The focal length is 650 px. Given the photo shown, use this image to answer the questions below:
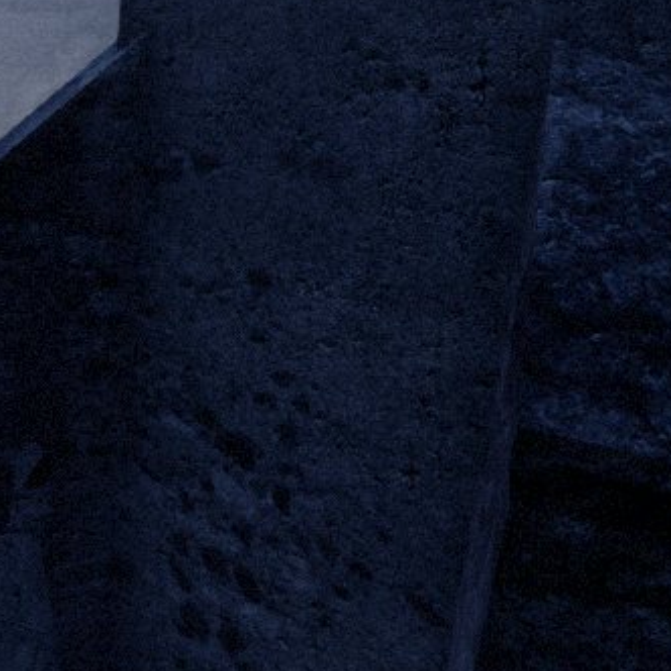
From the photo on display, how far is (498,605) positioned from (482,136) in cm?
174

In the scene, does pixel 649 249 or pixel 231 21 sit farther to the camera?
pixel 231 21

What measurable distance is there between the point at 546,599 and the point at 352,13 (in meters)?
2.42

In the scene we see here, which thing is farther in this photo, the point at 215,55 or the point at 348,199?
the point at 215,55

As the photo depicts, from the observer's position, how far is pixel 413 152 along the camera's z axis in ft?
9.33

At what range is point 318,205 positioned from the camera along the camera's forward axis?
314 cm

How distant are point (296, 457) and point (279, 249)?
3.66ft

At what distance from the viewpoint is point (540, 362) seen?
1861 millimetres

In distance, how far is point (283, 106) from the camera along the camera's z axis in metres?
3.12

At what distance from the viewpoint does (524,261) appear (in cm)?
224

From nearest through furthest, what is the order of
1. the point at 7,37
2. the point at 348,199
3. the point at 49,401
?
the point at 348,199 < the point at 49,401 < the point at 7,37

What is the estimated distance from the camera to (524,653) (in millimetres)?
2041

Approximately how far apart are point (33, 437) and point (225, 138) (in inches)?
85.0

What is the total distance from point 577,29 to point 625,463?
163cm

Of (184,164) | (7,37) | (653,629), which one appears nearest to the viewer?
(653,629)

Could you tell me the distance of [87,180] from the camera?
351 cm

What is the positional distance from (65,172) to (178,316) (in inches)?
41.0

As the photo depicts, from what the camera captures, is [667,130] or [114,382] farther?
[114,382]

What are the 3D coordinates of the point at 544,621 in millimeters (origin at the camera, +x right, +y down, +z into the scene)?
(579, 792, 2001)

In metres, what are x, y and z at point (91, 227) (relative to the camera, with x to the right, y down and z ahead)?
(-1.43, -0.64, 3.62)

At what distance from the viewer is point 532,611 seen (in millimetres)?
2003

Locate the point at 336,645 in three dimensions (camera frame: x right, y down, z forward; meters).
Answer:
(-0.02, 1.62, 3.67)

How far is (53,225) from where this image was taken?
3482 millimetres
